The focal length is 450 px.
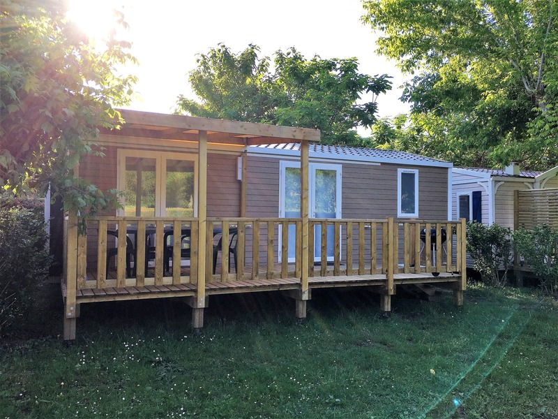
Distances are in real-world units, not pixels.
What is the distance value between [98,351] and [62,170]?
189 centimetres

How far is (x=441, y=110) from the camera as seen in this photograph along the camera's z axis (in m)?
14.0

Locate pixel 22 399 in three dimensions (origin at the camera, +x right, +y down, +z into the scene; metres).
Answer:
(-2.09, 1.55, 3.65)

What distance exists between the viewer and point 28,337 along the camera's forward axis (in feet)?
16.2

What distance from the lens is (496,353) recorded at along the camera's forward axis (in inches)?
205

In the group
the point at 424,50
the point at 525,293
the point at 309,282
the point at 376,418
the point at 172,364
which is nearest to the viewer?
the point at 376,418

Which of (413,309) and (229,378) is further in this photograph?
(413,309)

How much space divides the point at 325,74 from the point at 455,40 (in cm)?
610

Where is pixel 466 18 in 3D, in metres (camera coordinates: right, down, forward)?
(4.75, -4.82, 11.32)

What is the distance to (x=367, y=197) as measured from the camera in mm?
8469

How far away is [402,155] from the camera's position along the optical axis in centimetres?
975

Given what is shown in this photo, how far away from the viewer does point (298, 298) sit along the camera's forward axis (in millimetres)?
5887

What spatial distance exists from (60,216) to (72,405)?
159 inches

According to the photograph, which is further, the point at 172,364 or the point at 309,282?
the point at 309,282

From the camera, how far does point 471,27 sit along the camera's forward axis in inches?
444

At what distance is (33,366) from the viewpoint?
13.7ft

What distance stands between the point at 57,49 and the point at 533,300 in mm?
8046

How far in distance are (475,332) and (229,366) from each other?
11.3 ft

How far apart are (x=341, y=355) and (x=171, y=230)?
2794mm

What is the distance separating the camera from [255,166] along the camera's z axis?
7.61m

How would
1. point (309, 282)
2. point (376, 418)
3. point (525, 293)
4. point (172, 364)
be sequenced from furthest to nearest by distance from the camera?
point (525, 293), point (309, 282), point (172, 364), point (376, 418)

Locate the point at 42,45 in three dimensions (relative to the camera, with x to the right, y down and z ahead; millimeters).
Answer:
(-1872, -1297, 3549)

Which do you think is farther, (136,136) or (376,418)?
(136,136)
